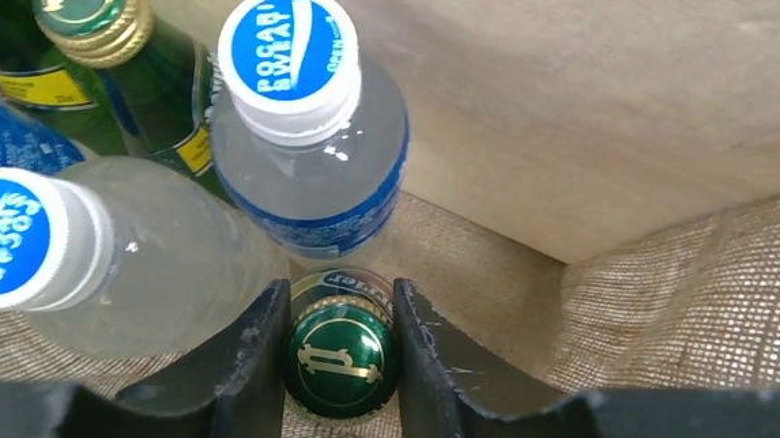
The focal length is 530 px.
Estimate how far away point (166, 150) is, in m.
0.196
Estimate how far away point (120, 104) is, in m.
0.171
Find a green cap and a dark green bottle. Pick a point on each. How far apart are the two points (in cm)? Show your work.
Green cap: pixel (342, 362), depth ≈ 12.0 cm
Dark green bottle: pixel (94, 11), depth ≈ 13.7 cm
Difference in the image plane ≈ 10.8 cm
Depth difference = 13.7 - 12.0 = 1.7 cm
Total distance = sqrt(difference in the image plane^2 + depth difference^2) = sqrt(10.8^2 + 1.7^2) = 10.9 cm
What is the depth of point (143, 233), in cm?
14.0
